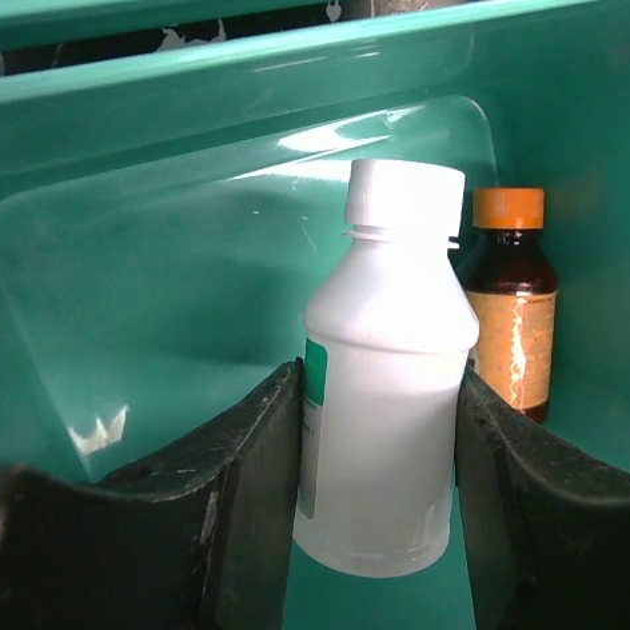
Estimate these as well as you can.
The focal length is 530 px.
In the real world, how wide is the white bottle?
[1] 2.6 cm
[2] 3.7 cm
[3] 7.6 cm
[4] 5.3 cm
[2]
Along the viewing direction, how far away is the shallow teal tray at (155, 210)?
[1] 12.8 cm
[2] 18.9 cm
[2]
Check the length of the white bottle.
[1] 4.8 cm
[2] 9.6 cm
[2]
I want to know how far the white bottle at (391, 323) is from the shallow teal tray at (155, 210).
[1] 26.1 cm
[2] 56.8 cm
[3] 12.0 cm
[3]
